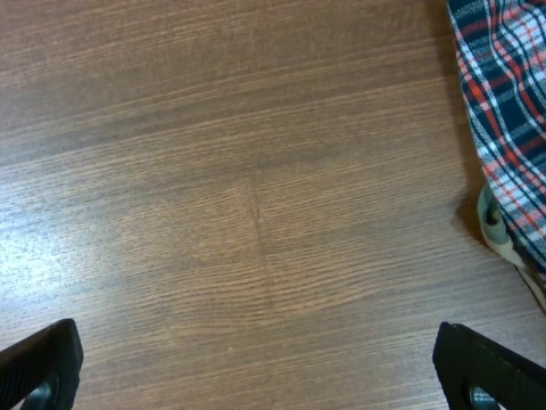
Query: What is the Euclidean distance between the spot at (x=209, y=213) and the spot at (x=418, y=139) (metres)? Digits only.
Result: 0.154
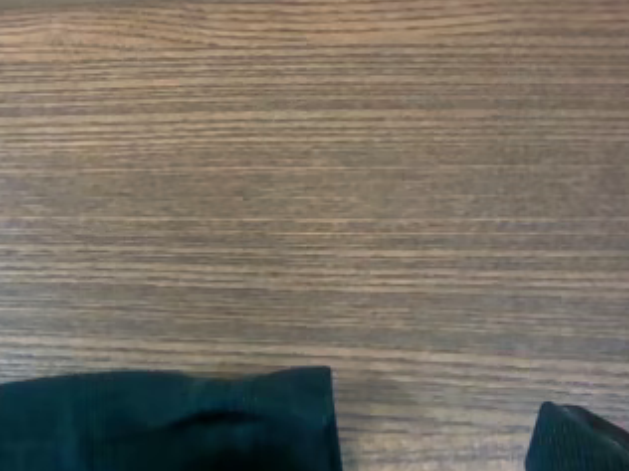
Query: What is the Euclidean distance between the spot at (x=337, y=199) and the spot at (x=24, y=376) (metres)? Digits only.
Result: 0.093
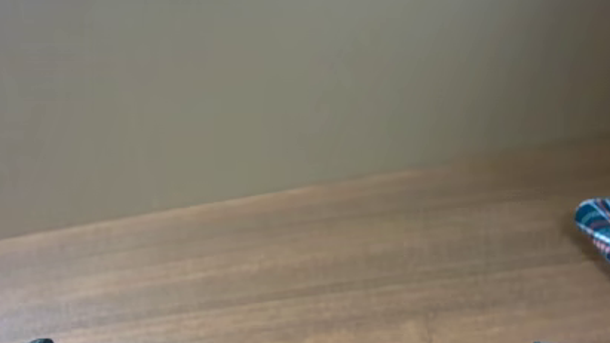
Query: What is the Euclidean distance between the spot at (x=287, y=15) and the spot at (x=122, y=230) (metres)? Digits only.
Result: 0.335
